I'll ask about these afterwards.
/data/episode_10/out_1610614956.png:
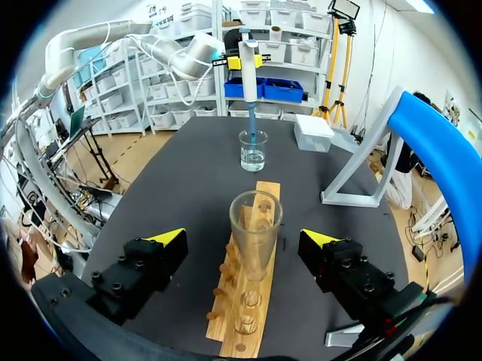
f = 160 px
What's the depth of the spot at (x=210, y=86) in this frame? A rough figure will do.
1641 mm
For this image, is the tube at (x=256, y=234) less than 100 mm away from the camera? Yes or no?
yes
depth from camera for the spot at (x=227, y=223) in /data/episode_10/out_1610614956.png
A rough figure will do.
282 mm
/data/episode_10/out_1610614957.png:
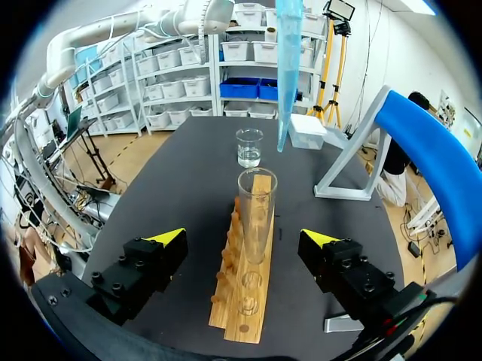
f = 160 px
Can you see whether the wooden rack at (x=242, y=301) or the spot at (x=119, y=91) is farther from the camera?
the spot at (x=119, y=91)
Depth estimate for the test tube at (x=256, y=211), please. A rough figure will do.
86 mm
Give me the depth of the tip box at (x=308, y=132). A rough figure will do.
435 mm
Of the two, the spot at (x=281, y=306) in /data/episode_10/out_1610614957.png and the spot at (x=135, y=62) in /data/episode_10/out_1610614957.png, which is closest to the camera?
the spot at (x=281, y=306) in /data/episode_10/out_1610614957.png
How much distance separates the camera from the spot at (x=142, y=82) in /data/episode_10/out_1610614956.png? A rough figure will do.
1601 mm
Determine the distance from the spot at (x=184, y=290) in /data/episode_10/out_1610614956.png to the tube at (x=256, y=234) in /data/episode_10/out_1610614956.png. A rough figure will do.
226 mm
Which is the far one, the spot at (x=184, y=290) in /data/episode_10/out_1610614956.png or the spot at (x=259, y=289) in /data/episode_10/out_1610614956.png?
the spot at (x=184, y=290) in /data/episode_10/out_1610614956.png
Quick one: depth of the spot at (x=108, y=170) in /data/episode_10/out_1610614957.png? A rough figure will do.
1549 mm
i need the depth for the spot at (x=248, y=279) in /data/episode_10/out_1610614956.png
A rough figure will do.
138 mm
